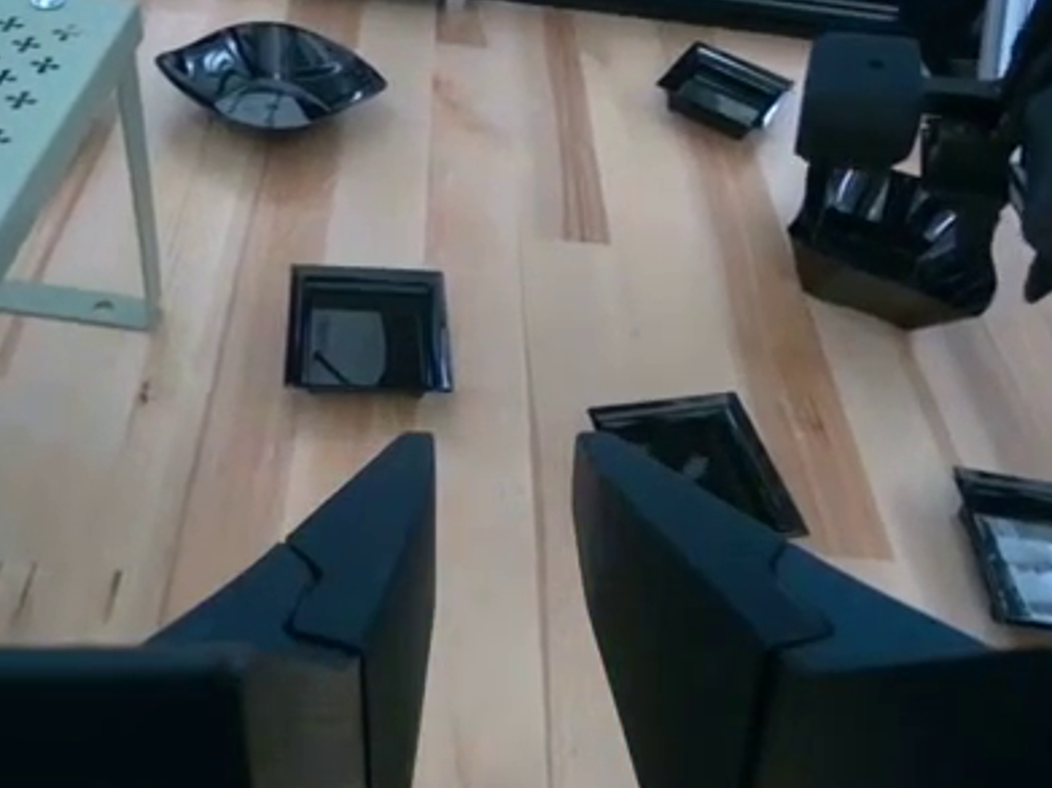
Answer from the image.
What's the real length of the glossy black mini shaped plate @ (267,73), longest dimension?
Around 104 mm
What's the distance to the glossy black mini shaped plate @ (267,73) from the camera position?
Around 429 mm
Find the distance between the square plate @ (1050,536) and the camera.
Around 323 mm
